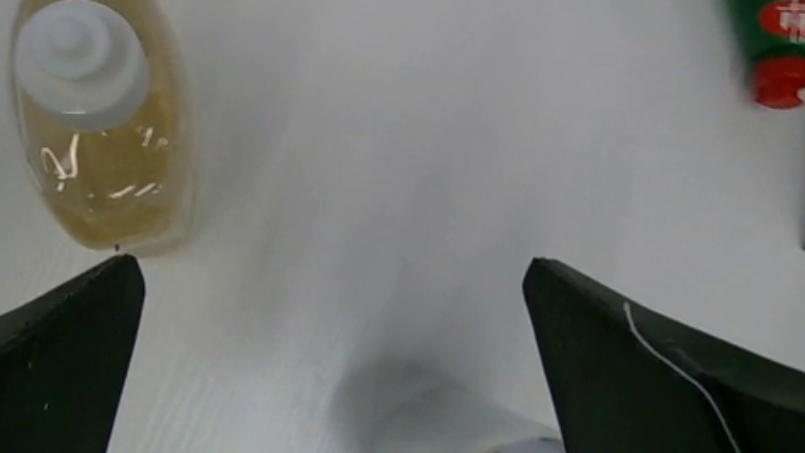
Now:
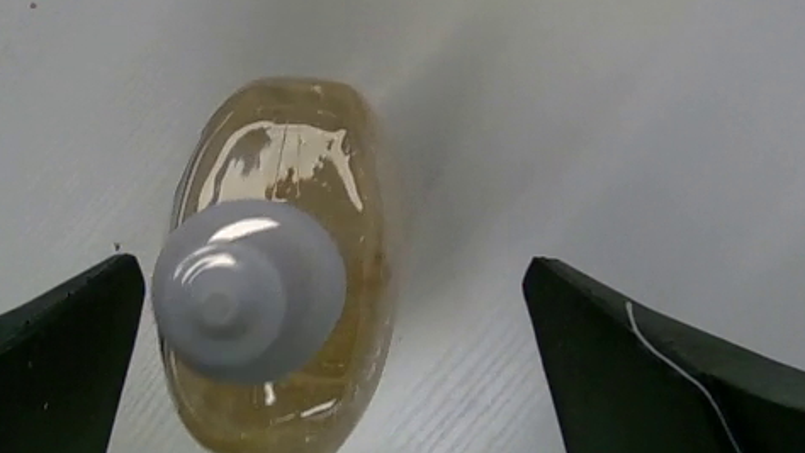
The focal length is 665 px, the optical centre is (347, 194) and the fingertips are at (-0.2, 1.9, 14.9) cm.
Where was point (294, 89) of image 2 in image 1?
out of view
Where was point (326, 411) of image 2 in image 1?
[153, 192]
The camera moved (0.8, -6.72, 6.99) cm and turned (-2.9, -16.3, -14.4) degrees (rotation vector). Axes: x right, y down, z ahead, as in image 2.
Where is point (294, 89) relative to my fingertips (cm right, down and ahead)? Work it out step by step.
Same point in image 1: out of view, so can't triangulate
Estimated depth ≈ 15.6 cm
Right of the camera = (x - centre x) × depth / focal length = (294 - 347) × 15.6 / 665 = -1.2 cm
Down from the camera = (y - centre y) × depth / focal length = (89 - 194) × 15.6 / 665 = -2.5 cm
From the fingertips = (right, down, depth) - fingertips = (-1.2, -2.5, 15.6) - (-0.2, 1.9, 14.9) = (-1.0, -4.4, 0.7) cm
Between the fingers? no
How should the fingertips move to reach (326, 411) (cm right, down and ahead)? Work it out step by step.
Same point in image 1: (153, 192)
Lens distortion: small
Corrected for the turn = (153, 192) rotated by (2.9, 16.3, 14.4) degrees = (356, 136)
Parallax in y = 136 - 411 = -275 px
Pixels from centre = 136 - 194 = -58 px
Depth = (focal length × move down - pixels from centre × move ahead) / parallax = (665 × (-6.72) - (-58) × 6.99) / (-275) = (-4468.8 - (-405.42)) / (-275) = -4063.38 / (-275) = 14.8 cm
Right of the camera = (x - centre x) × depth / focal length = (326 - 347) × 14.8 / 665 = -0.5 cm
Down from the camera = (y - centre y) × depth / focal length = (411 - 194) × 14.8 / 665 = 4.8 cm
From the fingertips = (right, down, depth) - fingertips = (-0.5, 4.8, 14.8) - (-0.2, 1.9, 14.9) = (-0.3, 2.9, -0.1) cm
Between the fingers? no
